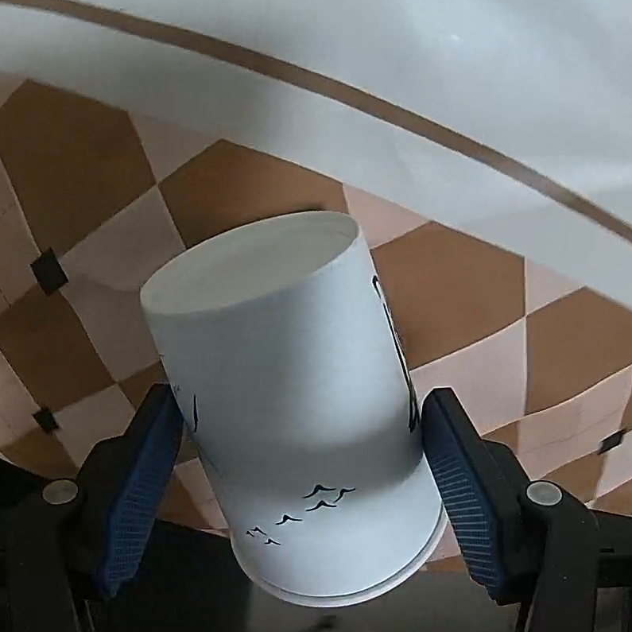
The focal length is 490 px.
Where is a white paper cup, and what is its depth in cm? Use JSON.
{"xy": [271, 327], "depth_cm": 8.8}
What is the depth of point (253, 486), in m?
0.10
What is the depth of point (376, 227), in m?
0.14
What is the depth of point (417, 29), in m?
0.11
